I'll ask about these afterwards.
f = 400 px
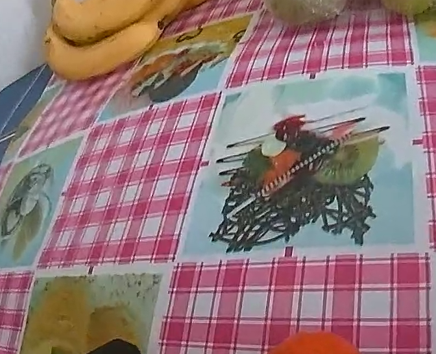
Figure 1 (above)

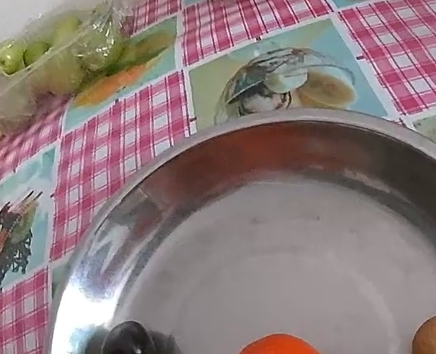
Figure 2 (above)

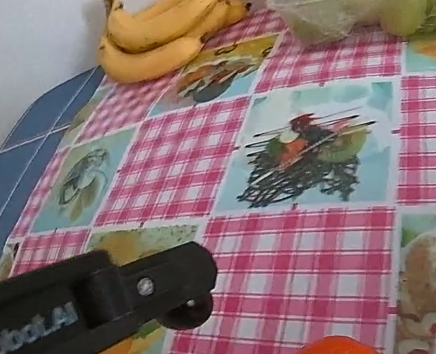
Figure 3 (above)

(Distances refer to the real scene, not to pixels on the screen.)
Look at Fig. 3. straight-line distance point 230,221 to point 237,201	16 mm
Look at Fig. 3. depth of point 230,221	257 mm
